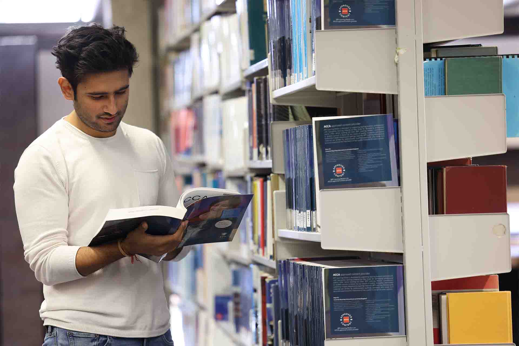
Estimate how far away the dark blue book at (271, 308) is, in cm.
431.5
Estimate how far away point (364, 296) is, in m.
3.57
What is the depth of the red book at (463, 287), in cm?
365.4
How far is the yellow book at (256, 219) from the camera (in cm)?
459.0
